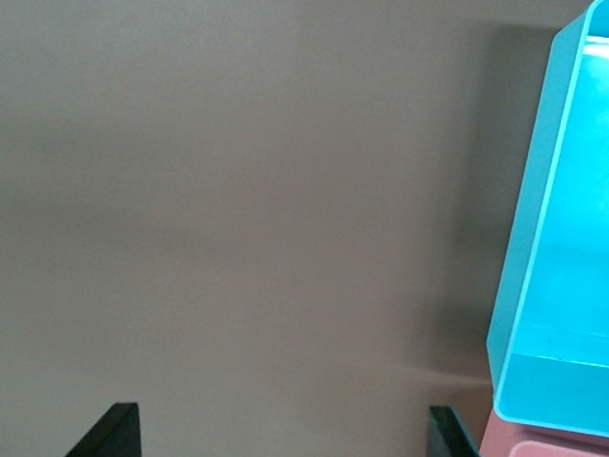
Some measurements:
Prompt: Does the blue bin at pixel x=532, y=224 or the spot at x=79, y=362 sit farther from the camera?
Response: The spot at x=79, y=362.

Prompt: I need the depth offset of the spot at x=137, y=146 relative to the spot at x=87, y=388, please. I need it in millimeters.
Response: -93 millimetres.

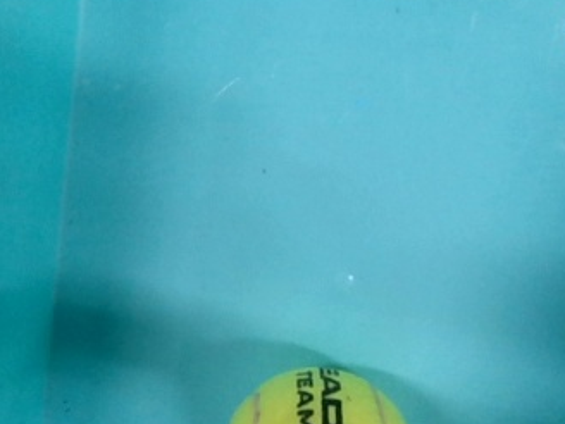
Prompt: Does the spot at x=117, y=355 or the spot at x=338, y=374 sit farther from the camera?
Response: The spot at x=117, y=355.

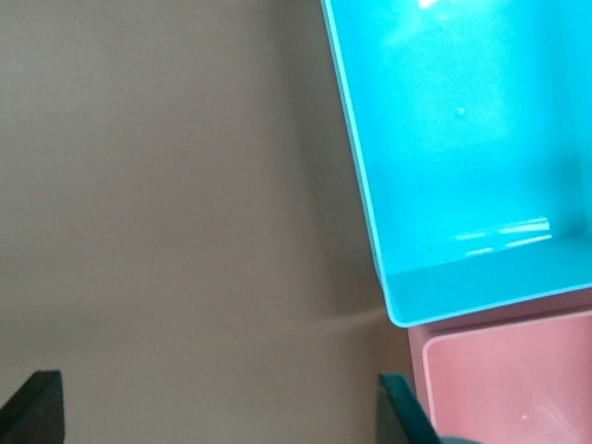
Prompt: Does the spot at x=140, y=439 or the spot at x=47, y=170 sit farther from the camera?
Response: The spot at x=140, y=439.

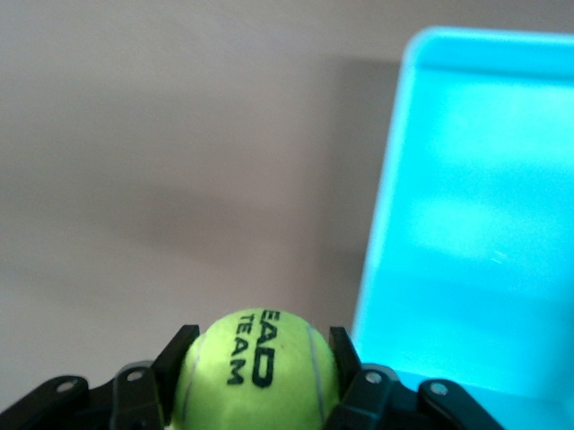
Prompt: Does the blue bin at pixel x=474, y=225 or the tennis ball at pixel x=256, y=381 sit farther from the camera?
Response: The blue bin.

